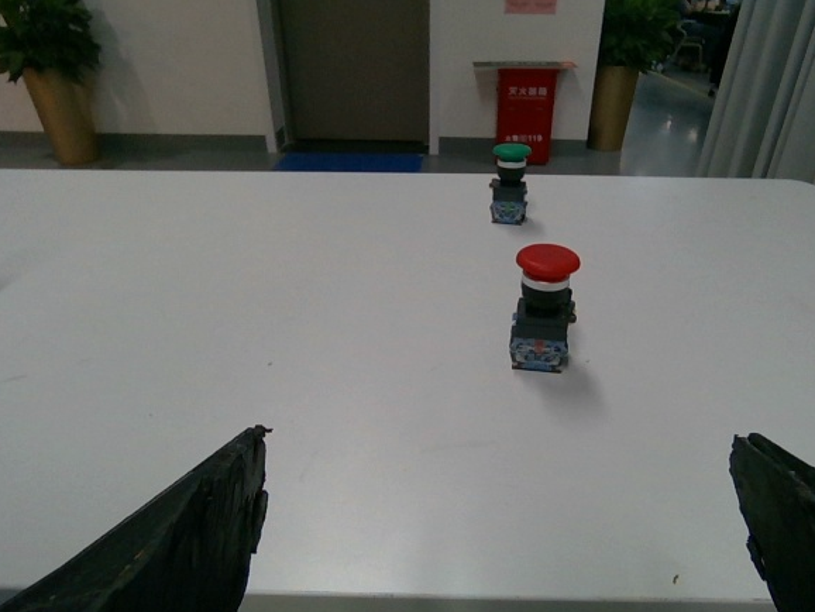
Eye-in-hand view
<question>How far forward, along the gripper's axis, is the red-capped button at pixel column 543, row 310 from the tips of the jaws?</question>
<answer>22.1 centimeters</answer>
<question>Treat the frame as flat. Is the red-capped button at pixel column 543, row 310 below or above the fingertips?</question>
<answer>above</answer>
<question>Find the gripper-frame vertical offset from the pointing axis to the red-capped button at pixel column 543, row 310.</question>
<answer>down 9.4 centimeters</answer>
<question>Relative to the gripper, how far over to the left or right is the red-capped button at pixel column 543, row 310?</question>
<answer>right 5.1 centimeters</answer>
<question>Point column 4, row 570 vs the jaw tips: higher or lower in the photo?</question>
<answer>lower</answer>
